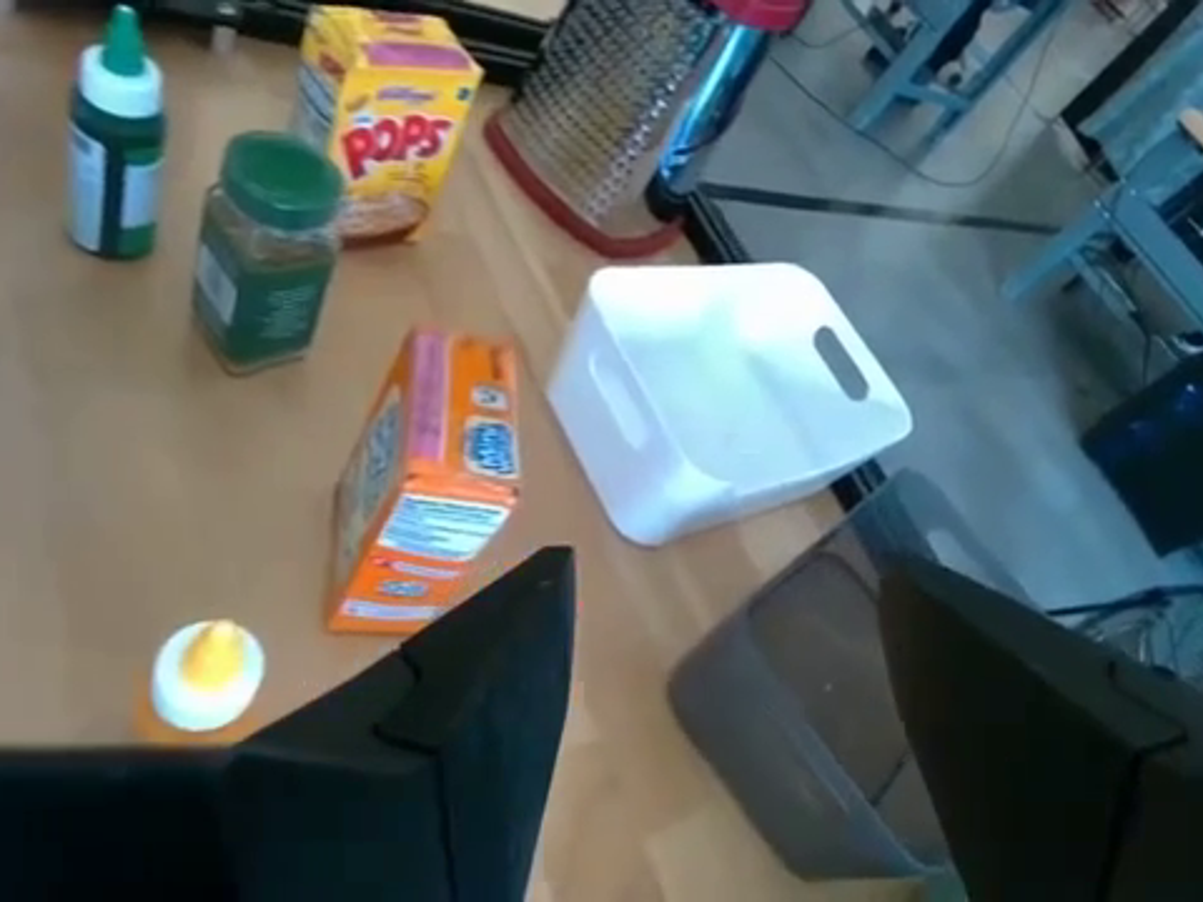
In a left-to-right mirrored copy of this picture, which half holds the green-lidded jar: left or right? right
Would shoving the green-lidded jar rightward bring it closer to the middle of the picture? yes
